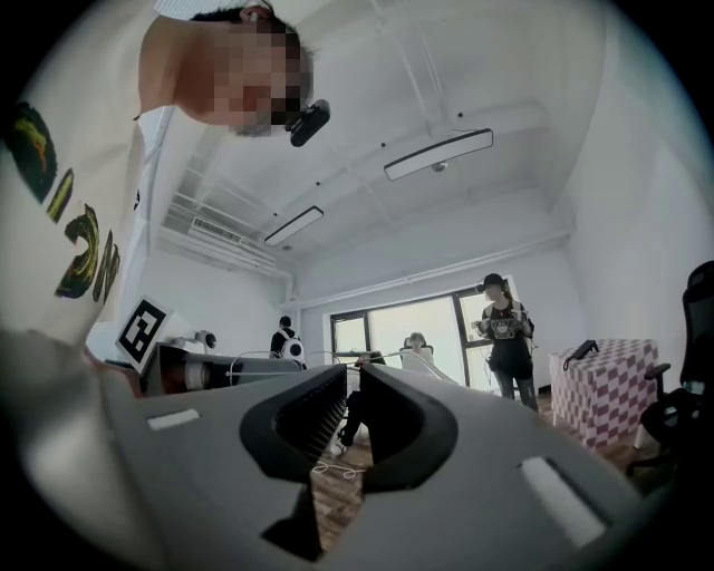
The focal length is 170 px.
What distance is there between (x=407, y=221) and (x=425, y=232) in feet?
1.384

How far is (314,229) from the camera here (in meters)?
3.231

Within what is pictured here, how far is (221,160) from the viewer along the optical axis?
160.1 cm

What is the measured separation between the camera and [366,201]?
8.771ft

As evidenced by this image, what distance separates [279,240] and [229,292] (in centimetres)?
168.9

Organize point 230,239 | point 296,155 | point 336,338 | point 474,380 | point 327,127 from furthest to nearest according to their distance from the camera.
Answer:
point 336,338 > point 230,239 > point 474,380 > point 296,155 > point 327,127

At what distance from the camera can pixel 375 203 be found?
2.719 metres

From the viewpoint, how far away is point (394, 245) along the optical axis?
303.6cm

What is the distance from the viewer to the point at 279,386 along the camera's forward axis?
7.1 cm

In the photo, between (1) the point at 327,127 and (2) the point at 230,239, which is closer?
(1) the point at 327,127

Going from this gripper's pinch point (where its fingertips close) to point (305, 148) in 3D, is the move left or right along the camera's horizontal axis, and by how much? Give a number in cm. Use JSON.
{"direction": "left", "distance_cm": 66.9}

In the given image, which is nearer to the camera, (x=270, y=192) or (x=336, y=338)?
(x=270, y=192)

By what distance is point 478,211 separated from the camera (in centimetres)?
244.6

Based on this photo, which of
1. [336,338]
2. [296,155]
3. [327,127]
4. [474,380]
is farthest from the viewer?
[336,338]

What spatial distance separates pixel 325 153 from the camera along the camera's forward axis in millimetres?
1880

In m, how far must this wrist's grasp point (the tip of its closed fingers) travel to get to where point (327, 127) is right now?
2.392

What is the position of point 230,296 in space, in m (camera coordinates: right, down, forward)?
(-2.681, 0.281, 3.060)

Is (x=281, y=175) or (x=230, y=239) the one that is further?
(x=230, y=239)

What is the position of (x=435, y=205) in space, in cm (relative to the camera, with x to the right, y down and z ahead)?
(144.0, -143.1, 281.9)

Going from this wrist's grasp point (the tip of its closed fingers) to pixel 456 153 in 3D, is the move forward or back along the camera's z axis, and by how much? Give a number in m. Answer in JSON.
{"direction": "forward", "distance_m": 1.291}

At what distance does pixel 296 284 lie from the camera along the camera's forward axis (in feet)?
13.228

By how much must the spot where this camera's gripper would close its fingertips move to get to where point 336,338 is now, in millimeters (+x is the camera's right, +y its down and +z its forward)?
(-482, 1211, 3598)

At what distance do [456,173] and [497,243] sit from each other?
1.274 metres

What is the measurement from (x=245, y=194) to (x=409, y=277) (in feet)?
9.992

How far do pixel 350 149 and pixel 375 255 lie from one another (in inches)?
72.14

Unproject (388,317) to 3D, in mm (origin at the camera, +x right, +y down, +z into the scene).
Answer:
(610, 684, 3273)

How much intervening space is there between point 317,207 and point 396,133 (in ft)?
4.634
